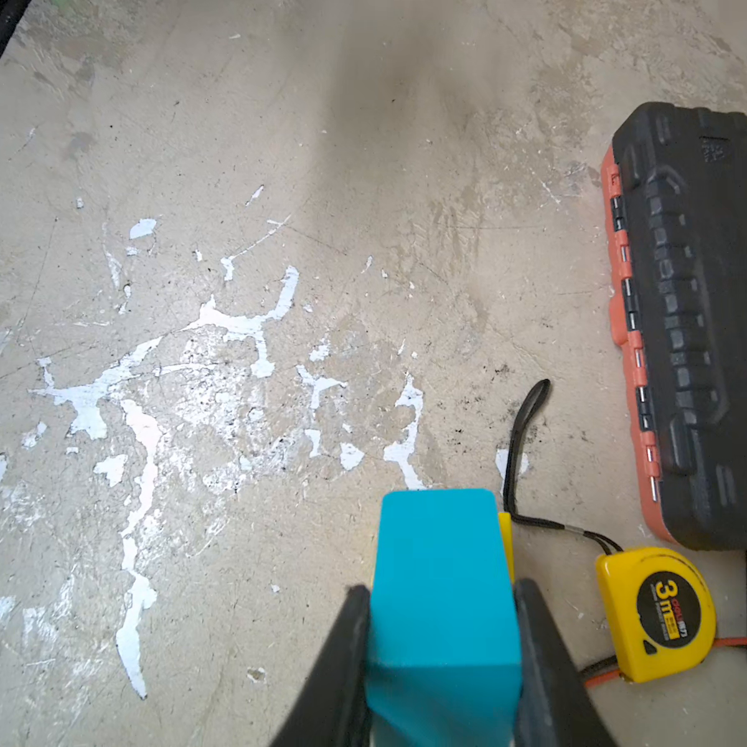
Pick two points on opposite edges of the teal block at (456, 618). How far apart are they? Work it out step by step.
Actual size ≈ 2.8 cm
Edge pixels: (371, 618), (515, 618)
Size in pixels = 515 - 371 = 144 px
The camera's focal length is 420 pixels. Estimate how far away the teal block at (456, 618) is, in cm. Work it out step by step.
Depth = focal length · actual size / size in pixels = 420 · 2.8 / 144 = 8.2 cm
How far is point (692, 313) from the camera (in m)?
0.238
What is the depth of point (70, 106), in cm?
28.6
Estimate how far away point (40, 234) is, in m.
0.260
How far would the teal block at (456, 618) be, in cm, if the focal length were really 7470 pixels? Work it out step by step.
Depth = focal length · actual size / size in pixels = 7470 · 2.8 / 144 = 145.2 cm
